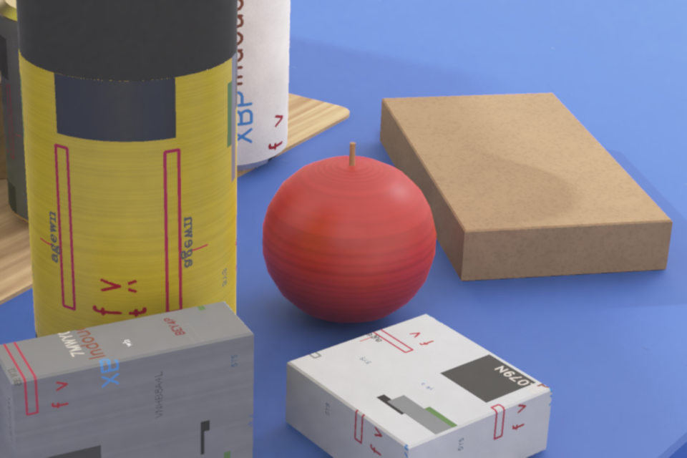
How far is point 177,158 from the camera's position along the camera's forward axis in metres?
0.506

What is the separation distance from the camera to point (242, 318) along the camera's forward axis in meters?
0.658

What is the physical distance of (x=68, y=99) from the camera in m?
0.495

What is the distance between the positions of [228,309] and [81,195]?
0.210ft

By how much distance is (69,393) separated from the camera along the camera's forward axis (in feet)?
1.567

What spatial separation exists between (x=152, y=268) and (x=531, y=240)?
0.235m

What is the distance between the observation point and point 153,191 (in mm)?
507

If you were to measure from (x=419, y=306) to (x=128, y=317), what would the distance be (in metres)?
0.185

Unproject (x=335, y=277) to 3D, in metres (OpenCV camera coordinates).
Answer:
(-0.003, 0.020, 0.620)

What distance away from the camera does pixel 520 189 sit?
73.3 centimetres

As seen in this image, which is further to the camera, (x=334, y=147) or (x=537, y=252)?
(x=334, y=147)

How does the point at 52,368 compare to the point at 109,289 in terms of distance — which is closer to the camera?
the point at 52,368

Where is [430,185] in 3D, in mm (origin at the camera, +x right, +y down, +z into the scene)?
(44, -22, 746)

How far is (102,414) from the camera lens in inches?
19.16

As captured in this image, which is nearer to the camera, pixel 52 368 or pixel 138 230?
pixel 52 368

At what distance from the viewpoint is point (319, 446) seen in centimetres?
56.5

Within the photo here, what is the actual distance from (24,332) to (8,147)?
0.122m
